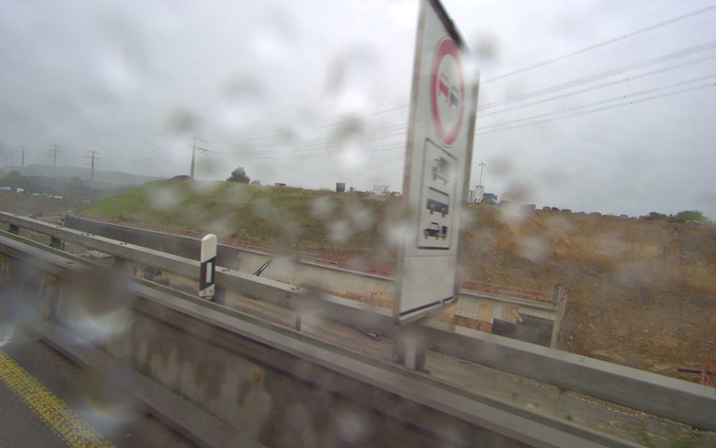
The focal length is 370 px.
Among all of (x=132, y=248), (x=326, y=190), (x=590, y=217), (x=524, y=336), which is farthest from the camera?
(x=326, y=190)

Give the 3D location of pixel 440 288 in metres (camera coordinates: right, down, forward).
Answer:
(0.62, 0.40, 2.83)

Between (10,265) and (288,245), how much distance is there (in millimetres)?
53125

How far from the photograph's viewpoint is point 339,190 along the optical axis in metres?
76.5

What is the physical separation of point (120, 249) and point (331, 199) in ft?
207

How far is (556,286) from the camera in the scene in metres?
33.6

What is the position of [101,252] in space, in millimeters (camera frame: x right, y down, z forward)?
(-3298, 229, 4706)

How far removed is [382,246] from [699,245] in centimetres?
3831

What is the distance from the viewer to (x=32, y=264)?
3885 millimetres

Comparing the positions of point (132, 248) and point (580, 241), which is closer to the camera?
point (132, 248)

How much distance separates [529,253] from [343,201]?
3345 cm

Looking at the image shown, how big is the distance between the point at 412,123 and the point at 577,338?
42.2 metres

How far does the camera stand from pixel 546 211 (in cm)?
5355

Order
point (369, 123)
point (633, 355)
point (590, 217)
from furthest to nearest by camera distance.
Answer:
point (590, 217) > point (633, 355) > point (369, 123)

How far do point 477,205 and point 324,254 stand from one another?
49.2 meters

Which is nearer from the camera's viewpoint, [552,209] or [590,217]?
[590,217]

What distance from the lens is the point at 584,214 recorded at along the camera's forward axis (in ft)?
172

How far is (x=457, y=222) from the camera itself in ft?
9.99

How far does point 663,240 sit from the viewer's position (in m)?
46.3

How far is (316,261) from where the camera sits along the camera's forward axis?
4767cm

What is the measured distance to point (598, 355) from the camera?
113 ft

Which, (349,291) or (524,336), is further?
(349,291)

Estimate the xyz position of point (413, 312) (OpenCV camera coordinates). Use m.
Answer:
(5.72, 8.03, 39.10)
